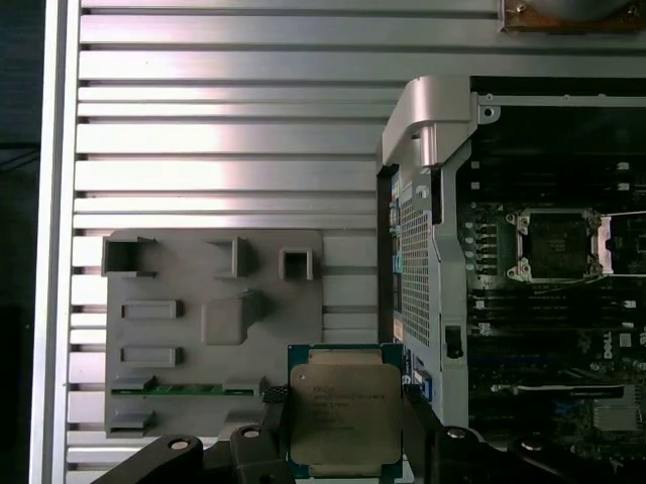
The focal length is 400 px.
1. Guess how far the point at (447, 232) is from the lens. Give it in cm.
Approximately 26.3 cm.
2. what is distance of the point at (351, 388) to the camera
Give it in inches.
Approximately 6.0 in.
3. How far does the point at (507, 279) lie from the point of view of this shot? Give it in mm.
Approximately 396 mm.
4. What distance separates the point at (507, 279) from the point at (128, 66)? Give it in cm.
Approximately 45.3 cm.
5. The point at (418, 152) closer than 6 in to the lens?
Nope.
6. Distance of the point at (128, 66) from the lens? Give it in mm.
Approximately 425 mm.
